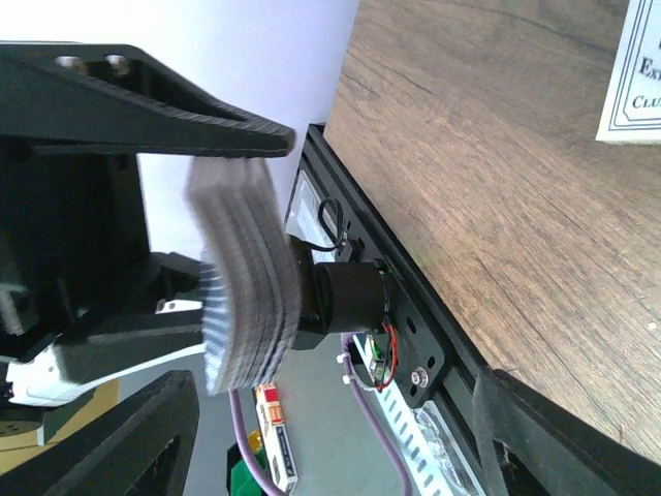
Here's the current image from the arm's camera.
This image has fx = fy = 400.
Question: If x increases rightward in the image, is the image x of the white printed card at (635,71) minus the image x of the deck at (246,279) positive or negative?
Answer: positive

Question: If an editor dragged the two together until they overlapped, respecting occlusion by depth, which of the deck at (246,279) or the white printed card at (635,71) would get covered?
Answer: the white printed card

Question: Does hugging the right side of the frame give more or less clearance from the white printed card at (635,71) than hugging the left side?
Answer: less

Question: To stretch a string straight from the camera to one object, which needs the longer string, the white printed card at (635,71) or the deck at (246,279)?
Answer: the white printed card

